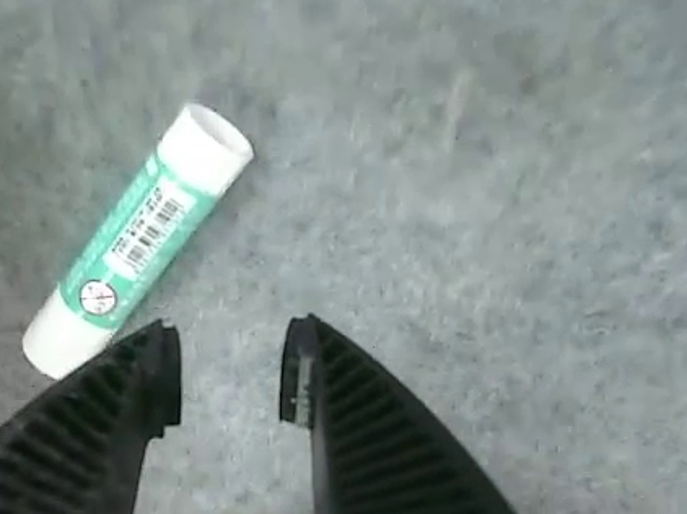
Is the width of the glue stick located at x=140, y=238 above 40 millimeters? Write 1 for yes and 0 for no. 0
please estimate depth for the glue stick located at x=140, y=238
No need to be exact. 0.18 meters
